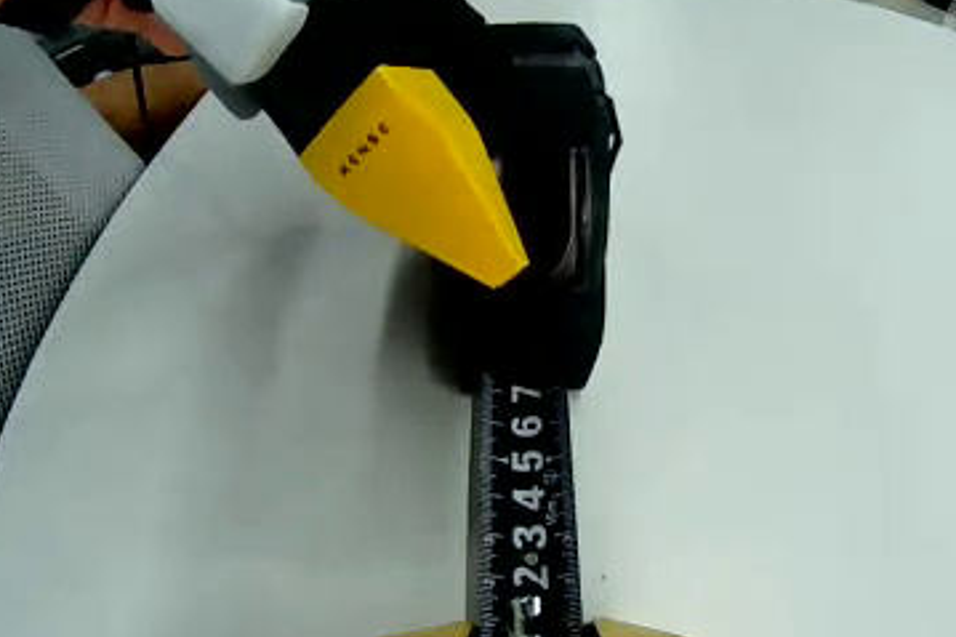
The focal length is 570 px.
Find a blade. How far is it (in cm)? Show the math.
Position in the image: (523, 515)
Edges: (478, 526), (576, 526)
Apparent size = 576 − 478 = 98 px
Real size ≈ 2.2 cm
Distance from the camera = focal length × real size / apparent size = 570 × 2.2 / 98 = 12.8 cm
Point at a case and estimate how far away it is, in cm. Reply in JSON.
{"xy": [539, 198], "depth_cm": 12.2}
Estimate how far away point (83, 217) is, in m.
0.236
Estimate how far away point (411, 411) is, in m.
0.162
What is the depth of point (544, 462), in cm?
13.5
